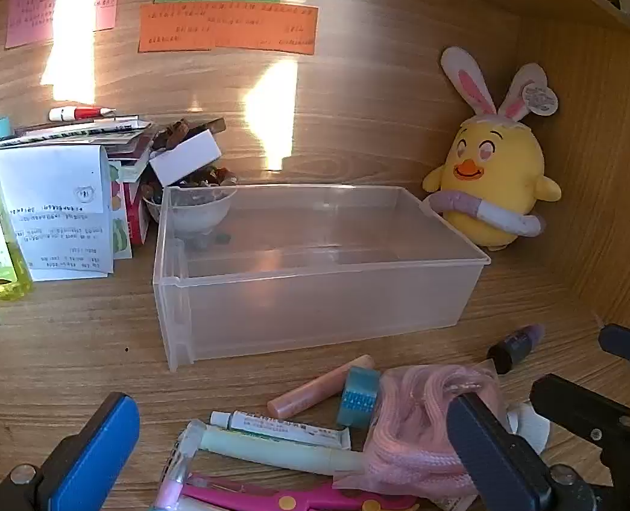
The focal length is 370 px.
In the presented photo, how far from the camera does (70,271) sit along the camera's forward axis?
12.28 inches

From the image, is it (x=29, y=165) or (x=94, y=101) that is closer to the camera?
(x=29, y=165)

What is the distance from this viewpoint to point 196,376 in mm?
238

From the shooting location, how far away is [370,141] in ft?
1.588

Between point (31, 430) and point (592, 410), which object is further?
point (31, 430)

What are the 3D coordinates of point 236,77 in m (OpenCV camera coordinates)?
(-0.088, -0.210, 0.393)

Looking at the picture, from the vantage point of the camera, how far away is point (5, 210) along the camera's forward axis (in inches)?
9.40

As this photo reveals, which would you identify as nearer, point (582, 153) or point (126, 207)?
point (126, 207)

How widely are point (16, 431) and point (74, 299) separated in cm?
14.6

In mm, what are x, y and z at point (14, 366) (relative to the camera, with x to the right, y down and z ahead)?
(-232, 80, 208)

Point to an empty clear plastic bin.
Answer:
[318, 269]

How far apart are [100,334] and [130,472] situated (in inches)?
5.09

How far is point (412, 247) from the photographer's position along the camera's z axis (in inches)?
15.42

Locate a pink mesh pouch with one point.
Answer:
(421,432)

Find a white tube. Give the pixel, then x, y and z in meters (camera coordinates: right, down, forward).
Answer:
(282, 426), at (-0.018, 0.098, 0.197)

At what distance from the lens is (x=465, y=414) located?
8.9 centimetres

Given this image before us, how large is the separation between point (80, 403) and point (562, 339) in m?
0.435

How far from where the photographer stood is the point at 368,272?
0.808ft

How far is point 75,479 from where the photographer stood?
57mm

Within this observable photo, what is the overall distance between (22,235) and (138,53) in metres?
0.231
